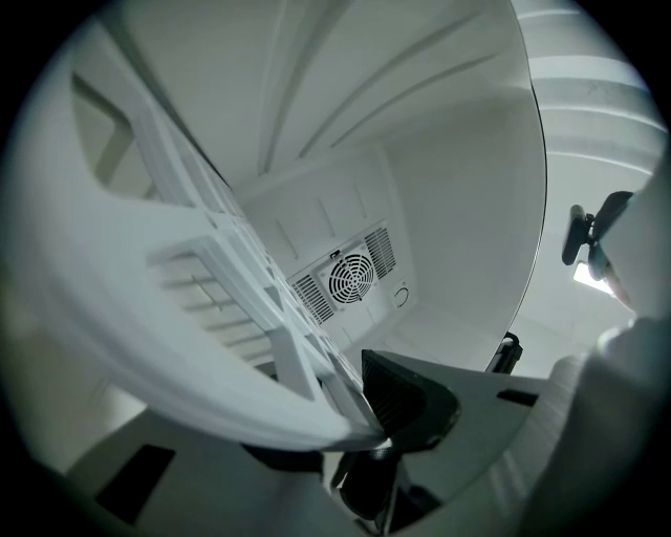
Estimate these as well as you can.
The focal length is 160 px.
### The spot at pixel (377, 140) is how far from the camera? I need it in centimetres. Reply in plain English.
Relative to the camera, the spot at pixel (377, 140) sits at a depth of 17.1 cm.

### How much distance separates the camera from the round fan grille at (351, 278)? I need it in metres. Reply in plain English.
The depth of the round fan grille at (351, 278) is 0.247 m.

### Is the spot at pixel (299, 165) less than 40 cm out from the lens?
Yes.

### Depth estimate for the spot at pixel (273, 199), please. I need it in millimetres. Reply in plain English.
The spot at pixel (273, 199) has a depth from the camera of 165 mm.

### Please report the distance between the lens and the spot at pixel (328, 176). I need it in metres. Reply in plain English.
Relative to the camera, the spot at pixel (328, 176) sits at a depth of 0.184 m.

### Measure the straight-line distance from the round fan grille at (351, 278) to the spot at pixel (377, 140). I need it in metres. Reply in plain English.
From the round fan grille at (351, 278) to the spot at pixel (377, 140) it is 0.204 m.

